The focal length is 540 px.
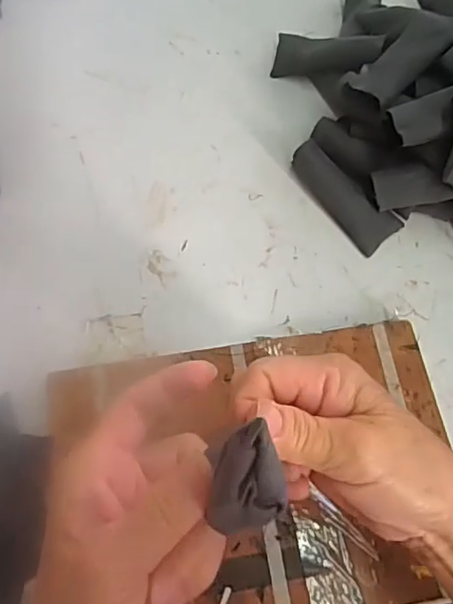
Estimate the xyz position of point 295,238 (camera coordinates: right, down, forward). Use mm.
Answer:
(58, -54, 454)

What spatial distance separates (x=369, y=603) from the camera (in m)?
0.36

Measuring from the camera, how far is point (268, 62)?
0.51m

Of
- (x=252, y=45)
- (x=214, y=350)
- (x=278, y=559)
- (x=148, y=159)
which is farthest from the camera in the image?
(x=252, y=45)

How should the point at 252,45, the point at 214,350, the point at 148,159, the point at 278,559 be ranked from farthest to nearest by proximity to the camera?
1. the point at 252,45
2. the point at 148,159
3. the point at 214,350
4. the point at 278,559

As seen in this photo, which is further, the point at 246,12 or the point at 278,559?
the point at 246,12

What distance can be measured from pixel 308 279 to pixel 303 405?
0.676 ft

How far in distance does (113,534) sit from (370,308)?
0.29 meters

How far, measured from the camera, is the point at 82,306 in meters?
0.42

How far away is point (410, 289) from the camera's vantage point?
1.461ft

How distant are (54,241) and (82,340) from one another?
91 mm

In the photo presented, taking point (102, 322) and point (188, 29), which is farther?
point (188, 29)

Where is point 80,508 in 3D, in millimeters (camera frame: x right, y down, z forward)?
(-57, 80, 220)

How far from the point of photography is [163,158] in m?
0.47

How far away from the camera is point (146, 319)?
422mm

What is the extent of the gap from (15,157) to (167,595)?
374 mm

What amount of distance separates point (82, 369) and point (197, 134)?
23.3 centimetres

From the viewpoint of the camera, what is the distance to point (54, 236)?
445 millimetres

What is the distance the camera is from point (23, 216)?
448mm

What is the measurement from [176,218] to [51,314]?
0.418 feet

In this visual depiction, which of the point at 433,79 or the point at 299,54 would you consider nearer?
the point at 433,79

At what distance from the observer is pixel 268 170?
47.2 cm

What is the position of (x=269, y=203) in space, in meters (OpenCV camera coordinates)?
(0.037, -0.085, 0.462)
